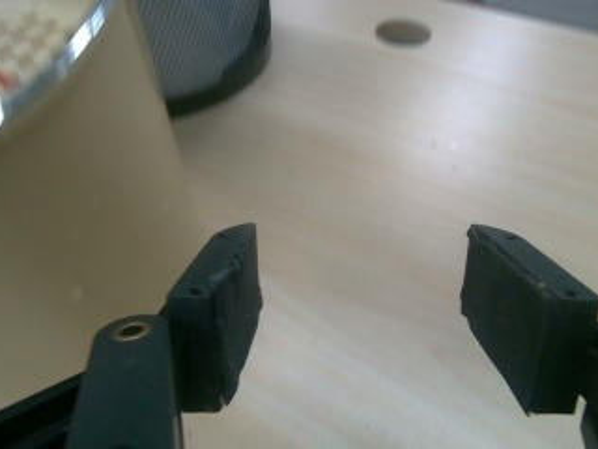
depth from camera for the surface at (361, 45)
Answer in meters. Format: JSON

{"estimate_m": 0.342}

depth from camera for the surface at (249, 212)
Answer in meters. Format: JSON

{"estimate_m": 0.237}

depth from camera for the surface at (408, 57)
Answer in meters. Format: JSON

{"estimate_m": 0.329}

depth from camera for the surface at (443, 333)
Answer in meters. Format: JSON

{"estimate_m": 0.187}

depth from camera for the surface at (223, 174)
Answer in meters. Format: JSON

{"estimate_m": 0.256}

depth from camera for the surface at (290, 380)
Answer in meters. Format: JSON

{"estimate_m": 0.178}

